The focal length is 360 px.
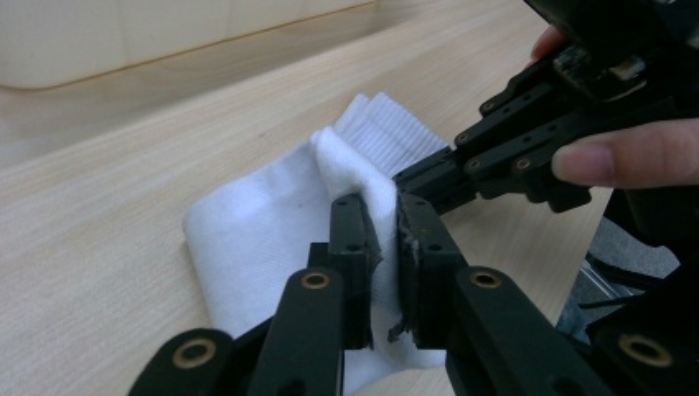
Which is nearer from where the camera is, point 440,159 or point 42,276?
point 42,276

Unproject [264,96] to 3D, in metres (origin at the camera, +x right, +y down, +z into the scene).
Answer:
(-0.049, -0.059, 0.208)

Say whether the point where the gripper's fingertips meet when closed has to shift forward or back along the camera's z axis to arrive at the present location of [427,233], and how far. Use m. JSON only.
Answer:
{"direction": "back", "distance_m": 0.032}

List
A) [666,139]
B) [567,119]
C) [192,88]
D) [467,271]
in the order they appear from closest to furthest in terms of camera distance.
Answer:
[467,271] → [666,139] → [567,119] → [192,88]

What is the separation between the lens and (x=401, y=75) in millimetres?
268

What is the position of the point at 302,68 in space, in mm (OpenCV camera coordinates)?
(-31, -84, 231)

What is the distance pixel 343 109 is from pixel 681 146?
0.163m

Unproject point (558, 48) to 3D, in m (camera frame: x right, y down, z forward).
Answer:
(0.096, -0.069, 0.164)

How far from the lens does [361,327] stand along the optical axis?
3.05 inches

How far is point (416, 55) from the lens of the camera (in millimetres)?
289

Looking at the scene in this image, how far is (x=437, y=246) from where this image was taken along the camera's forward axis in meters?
0.076

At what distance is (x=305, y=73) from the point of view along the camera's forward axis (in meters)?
0.229

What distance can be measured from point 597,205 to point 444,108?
0.148 metres

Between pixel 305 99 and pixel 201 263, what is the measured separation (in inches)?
4.69

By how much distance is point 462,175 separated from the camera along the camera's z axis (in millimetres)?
168

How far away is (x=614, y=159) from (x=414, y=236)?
89 millimetres

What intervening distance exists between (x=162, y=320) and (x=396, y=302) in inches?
3.82

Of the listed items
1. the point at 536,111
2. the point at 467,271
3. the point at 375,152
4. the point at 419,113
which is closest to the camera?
the point at 467,271

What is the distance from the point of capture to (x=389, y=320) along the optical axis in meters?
0.089

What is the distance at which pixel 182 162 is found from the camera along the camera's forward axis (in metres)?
0.169

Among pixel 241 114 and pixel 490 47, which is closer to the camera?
pixel 241 114

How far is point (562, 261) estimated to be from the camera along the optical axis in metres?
0.237

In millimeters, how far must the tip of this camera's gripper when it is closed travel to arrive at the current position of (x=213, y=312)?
70

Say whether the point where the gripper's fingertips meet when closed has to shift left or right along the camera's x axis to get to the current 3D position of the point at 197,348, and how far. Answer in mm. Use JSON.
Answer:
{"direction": "left", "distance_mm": 34}

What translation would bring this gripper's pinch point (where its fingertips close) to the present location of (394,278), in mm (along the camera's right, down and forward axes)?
(2, 12, -24)

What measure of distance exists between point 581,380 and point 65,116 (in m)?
0.202

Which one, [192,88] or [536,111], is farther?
[192,88]
